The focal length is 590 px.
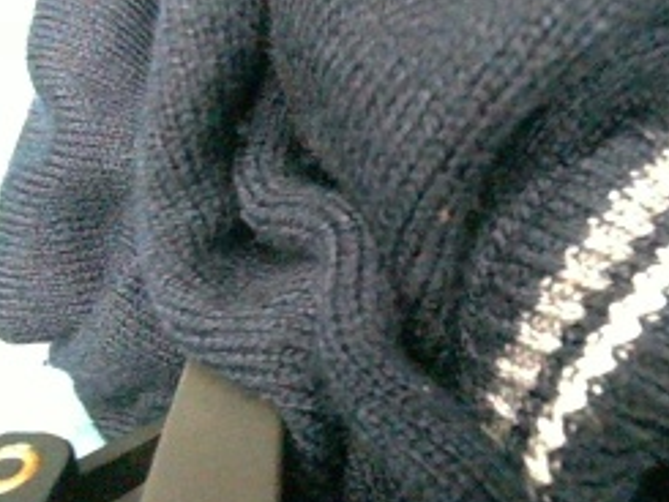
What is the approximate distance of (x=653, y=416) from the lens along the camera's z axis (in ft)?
0.194

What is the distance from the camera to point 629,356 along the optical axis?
6.0 cm

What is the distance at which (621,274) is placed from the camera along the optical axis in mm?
61

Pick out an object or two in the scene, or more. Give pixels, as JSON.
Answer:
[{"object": "garment", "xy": [380, 203]}]

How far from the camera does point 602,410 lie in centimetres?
6.0
